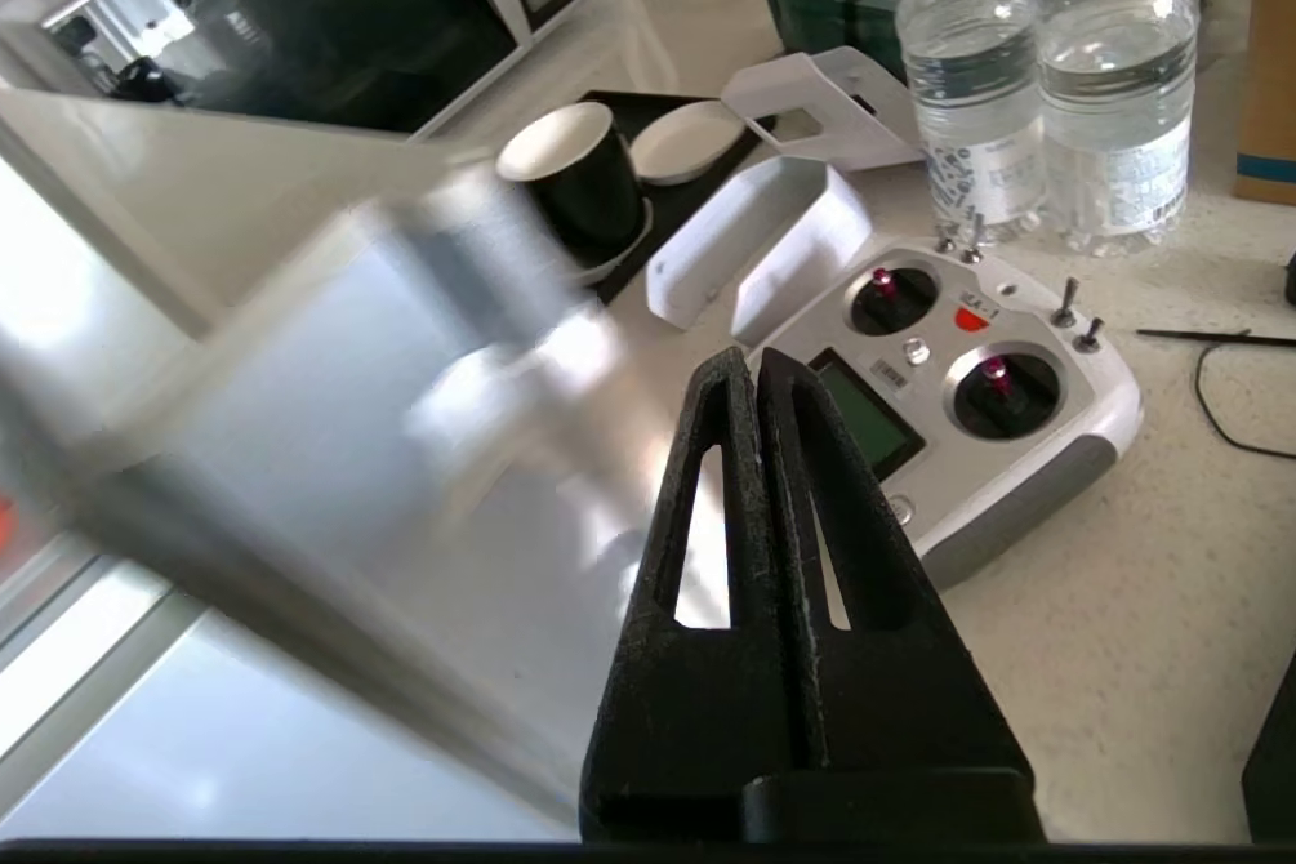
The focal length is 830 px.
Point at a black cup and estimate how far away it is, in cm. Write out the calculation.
Position in the image: (568, 159)
Opposite edges: (546, 217), (627, 145)
Span in pixels = √((627 − 546)² + (217 − 145)²) = 108 px
Physical span ≈ 7.9 cm
Distance from the camera = focal length × physical span / span in pixels = 830 × 7.9 / 108 = 60.7 cm
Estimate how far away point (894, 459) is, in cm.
37.1
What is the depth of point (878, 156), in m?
0.58
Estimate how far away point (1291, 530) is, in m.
0.35
